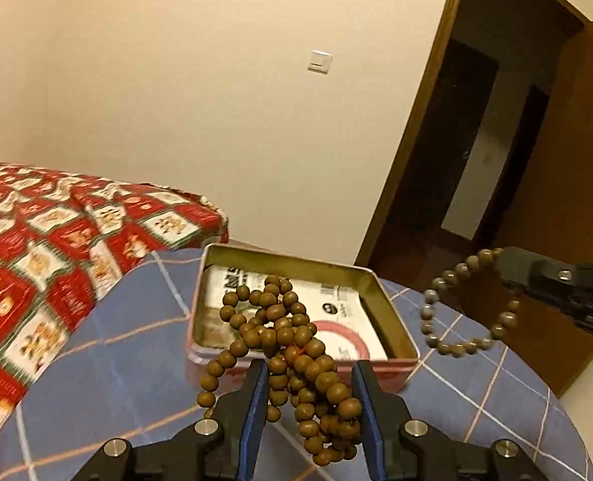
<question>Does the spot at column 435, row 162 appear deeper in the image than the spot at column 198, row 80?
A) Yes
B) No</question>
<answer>A</answer>
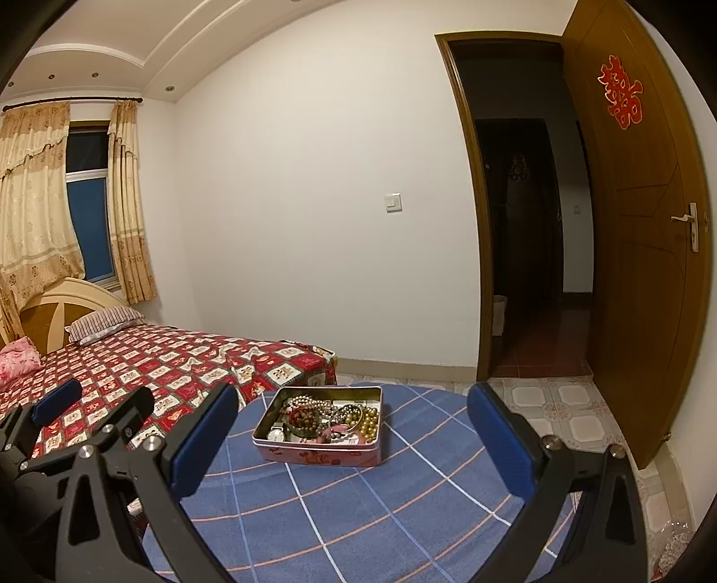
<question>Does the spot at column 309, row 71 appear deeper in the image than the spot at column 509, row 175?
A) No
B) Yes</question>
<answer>A</answer>
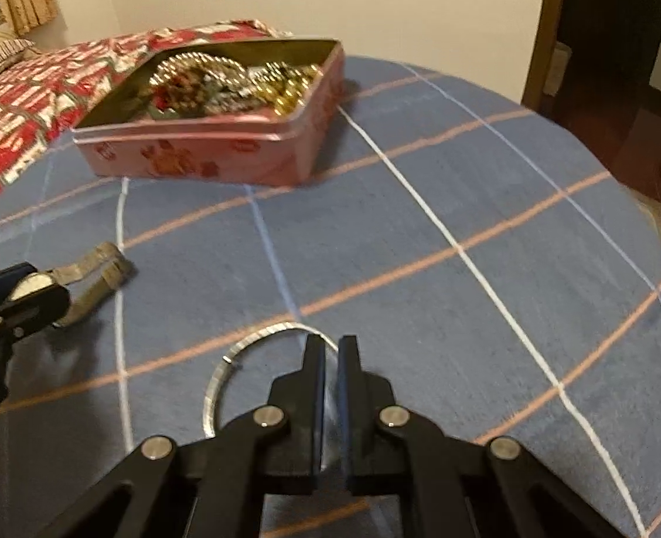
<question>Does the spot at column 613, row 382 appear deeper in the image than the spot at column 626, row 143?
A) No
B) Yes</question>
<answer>A</answer>
